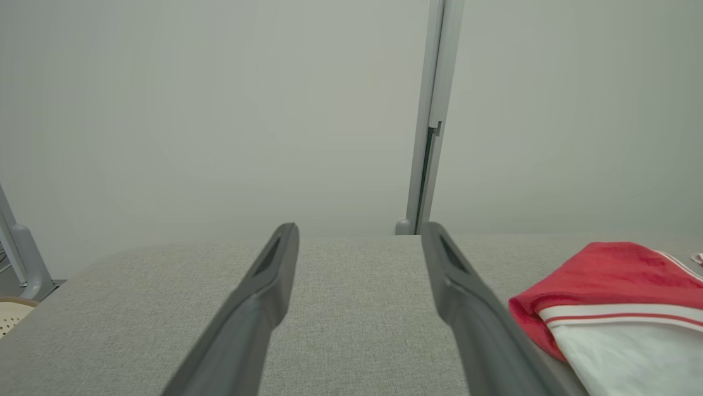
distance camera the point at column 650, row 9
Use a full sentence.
The point at column 650, row 9 is at a depth of 642 mm.
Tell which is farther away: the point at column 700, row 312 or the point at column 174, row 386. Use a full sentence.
Between the point at column 700, row 312 and the point at column 174, row 386, the greater distance from the camera belongs to the point at column 700, row 312.
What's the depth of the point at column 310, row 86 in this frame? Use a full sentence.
From the lens, the point at column 310, row 86 is about 688 mm away.
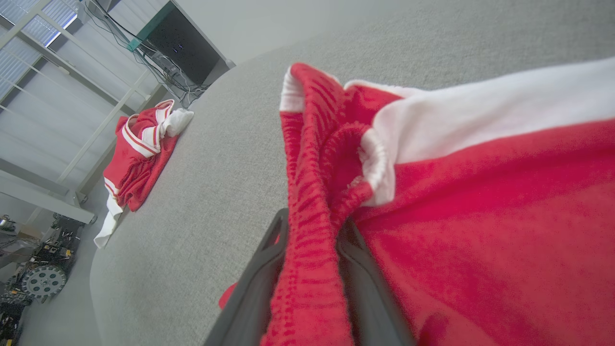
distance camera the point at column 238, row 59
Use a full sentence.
The point at column 238, row 59 is at a depth of 937 mm.
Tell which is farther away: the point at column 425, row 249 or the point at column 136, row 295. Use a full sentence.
Between the point at column 425, row 249 and the point at column 136, row 295, the greater distance from the camera belongs to the point at column 136, row 295.
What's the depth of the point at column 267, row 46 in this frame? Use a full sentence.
From the lens, the point at column 267, row 46 is about 801 mm away.
